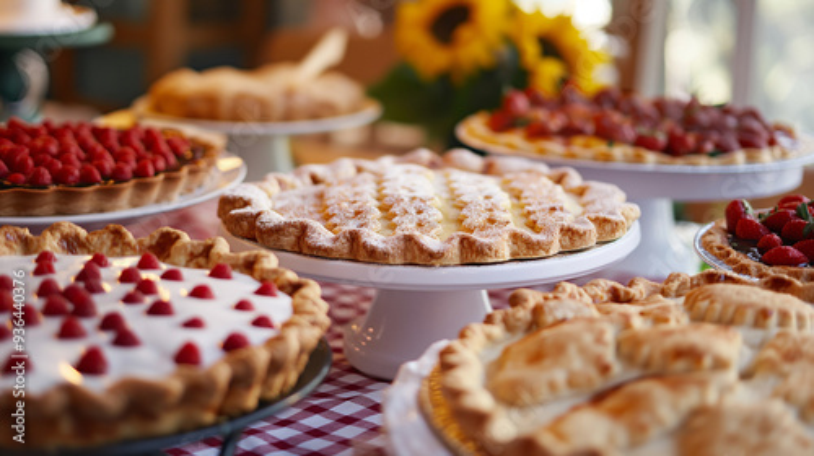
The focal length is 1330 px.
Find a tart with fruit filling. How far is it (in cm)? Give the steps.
Position in the image: (627, 131)
Edge pixels: (461, 124), (796, 140)
Apparent span = sqrt((796 - 461)**2 + (140 - 124)**2) = 335 px
Real span ~ 26.3 cm
Depth = focal length * real span / apparent span = 1330 * 26.3 / 335 = 104.4 cm
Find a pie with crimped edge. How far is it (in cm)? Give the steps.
Position in the image: (427, 209)
Edge pixels: (218, 209), (638, 212)
Apparent span = sqrt((638 - 218)**2 + (212 - 209)**2) = 420 px
Real span ~ 24.7 cm
Depth = focal length * real span / apparent span = 1330 * 24.7 / 420 = 78.2 cm
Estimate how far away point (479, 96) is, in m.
1.231
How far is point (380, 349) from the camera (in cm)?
79.0
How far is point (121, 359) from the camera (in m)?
0.587
